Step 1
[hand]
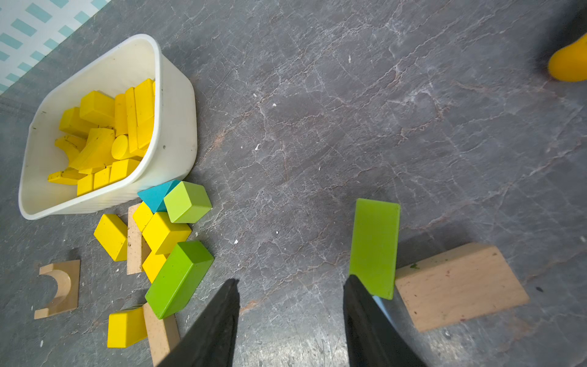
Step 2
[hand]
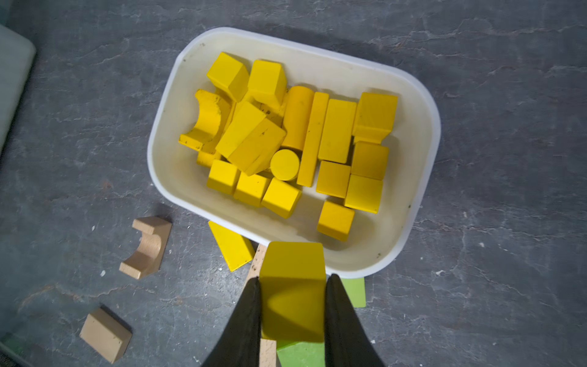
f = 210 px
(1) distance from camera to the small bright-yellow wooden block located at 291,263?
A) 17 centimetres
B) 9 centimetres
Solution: B) 9 centimetres
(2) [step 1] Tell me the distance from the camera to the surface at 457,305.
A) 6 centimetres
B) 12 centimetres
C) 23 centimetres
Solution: B) 12 centimetres
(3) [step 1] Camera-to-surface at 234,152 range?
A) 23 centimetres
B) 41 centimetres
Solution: A) 23 centimetres
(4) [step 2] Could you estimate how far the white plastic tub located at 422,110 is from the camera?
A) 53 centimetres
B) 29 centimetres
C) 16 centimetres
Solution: C) 16 centimetres
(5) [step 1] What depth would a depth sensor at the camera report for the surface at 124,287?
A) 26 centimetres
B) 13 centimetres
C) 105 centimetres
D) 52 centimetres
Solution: A) 26 centimetres
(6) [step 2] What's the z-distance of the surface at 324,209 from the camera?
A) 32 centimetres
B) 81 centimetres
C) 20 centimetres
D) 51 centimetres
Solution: C) 20 centimetres
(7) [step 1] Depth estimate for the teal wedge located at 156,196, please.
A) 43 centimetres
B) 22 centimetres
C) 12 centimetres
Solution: B) 22 centimetres
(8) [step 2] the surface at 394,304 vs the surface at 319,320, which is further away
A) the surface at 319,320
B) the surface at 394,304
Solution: B) the surface at 394,304
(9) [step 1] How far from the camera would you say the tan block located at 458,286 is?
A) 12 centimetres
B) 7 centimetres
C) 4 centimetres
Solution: A) 12 centimetres
